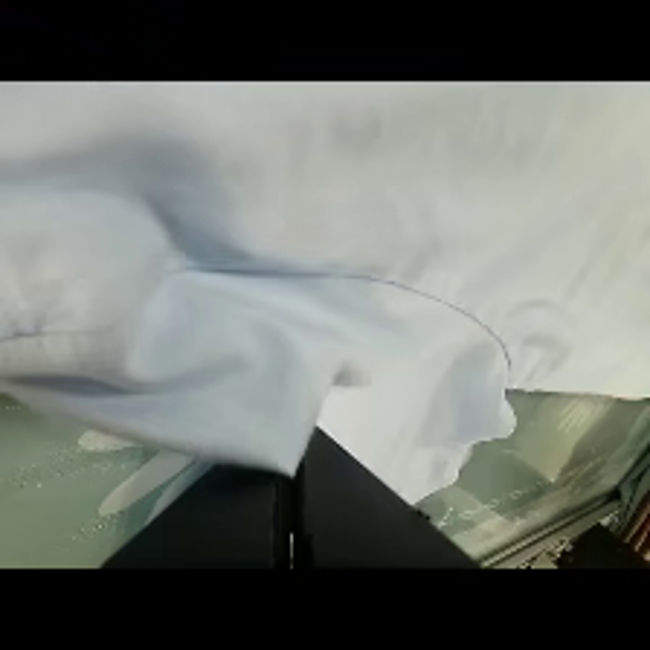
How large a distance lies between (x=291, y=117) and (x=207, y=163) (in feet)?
0.072

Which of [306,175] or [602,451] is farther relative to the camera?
[602,451]

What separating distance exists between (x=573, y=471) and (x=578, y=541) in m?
0.149

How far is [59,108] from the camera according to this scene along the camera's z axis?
11.2 centimetres

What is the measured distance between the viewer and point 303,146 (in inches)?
6.03

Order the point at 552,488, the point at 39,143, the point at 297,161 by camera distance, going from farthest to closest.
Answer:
the point at 552,488 > the point at 297,161 > the point at 39,143

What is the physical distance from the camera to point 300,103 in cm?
14.5

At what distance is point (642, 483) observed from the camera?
0.715m

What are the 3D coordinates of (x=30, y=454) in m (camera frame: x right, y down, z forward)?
(-0.060, 0.026, 0.154)

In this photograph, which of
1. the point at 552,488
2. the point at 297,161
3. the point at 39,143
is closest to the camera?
the point at 39,143

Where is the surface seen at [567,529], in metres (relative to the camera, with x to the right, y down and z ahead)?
(0.229, 0.167, 0.603)

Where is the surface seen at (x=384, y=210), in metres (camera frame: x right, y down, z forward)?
(0.021, -0.033, 0.184)

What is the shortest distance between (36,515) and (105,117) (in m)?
0.099

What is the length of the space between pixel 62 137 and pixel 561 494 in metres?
0.507

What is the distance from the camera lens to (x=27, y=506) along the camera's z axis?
164 millimetres

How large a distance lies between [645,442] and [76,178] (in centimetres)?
63.3

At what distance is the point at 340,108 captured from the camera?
0.504 feet

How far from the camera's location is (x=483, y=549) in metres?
0.473

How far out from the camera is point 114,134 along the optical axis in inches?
4.76

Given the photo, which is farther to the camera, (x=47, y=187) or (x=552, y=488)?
(x=552, y=488)

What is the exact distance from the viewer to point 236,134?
0.138m

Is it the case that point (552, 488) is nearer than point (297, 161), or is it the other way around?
point (297, 161)

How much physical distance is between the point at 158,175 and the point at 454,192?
100 millimetres
